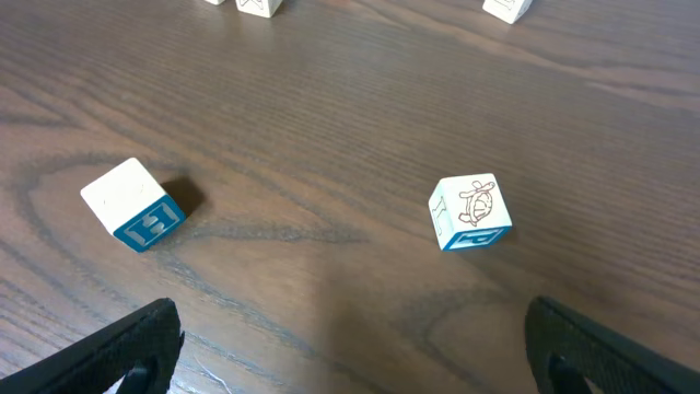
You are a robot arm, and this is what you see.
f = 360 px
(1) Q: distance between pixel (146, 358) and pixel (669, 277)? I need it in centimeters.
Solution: The distance is about 25.0 centimeters.
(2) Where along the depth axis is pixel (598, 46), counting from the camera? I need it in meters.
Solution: Roughly 0.279 meters from the viewpoint.
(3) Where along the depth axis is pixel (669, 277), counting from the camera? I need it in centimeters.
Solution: I'd say 19.3 centimeters.
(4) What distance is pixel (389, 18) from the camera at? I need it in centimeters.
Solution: Somewhere near 28.4 centimeters.
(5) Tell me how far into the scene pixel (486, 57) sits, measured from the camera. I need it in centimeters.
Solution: I'd say 26.8 centimeters.
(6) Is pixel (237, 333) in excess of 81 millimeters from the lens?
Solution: yes
